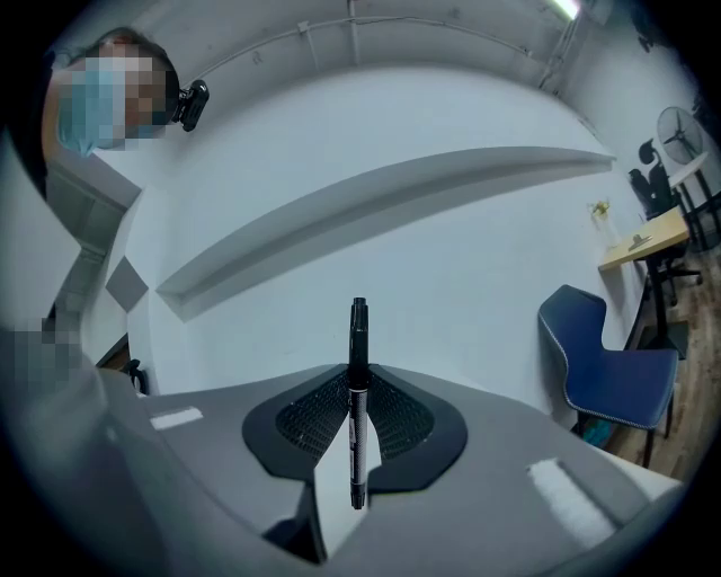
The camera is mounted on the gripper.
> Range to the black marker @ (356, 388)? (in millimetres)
98 millimetres
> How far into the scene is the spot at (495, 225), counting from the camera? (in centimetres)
60.1 centimetres
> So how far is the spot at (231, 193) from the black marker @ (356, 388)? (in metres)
0.779 metres
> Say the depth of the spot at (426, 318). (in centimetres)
54.4 centimetres
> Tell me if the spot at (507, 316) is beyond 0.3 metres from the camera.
yes
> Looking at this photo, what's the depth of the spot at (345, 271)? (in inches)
24.1 inches
